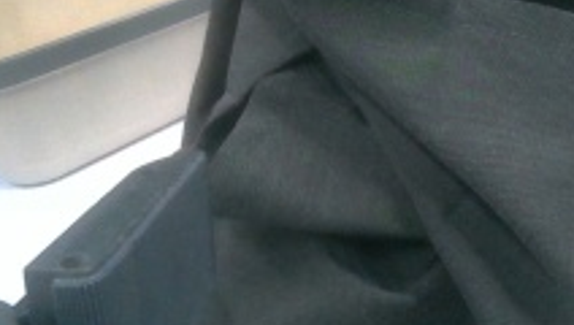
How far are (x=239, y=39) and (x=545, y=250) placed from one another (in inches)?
4.70

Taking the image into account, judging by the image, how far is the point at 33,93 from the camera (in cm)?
35.4

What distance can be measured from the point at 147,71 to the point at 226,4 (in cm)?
20.3

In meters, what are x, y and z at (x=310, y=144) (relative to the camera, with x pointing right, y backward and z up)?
(0.008, -0.179, 0.005)

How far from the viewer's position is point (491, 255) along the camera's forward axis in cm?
15.8

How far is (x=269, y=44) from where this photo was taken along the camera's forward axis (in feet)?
0.64

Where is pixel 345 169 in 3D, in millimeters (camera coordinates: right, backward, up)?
(18, -175, -2)

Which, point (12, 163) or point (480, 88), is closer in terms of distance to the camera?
point (480, 88)

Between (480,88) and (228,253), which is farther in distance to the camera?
(228,253)

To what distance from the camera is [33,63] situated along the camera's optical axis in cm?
34.3

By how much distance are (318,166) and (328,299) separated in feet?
0.13

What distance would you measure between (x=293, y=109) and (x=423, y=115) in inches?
1.73

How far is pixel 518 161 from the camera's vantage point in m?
0.15

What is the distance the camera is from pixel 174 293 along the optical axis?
0.08 m

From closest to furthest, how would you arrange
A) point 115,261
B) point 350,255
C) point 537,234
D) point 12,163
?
point 115,261, point 537,234, point 350,255, point 12,163

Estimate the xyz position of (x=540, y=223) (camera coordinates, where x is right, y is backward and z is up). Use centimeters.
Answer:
(6.7, -14.9, -1.6)

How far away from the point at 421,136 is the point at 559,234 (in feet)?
0.15

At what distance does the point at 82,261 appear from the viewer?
0.07 m

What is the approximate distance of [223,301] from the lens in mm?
202

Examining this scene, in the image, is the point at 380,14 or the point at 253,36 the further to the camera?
the point at 253,36

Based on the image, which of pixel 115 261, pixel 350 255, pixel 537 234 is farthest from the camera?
pixel 350 255

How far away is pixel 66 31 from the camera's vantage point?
0.54 meters

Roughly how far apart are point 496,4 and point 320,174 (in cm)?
7.2
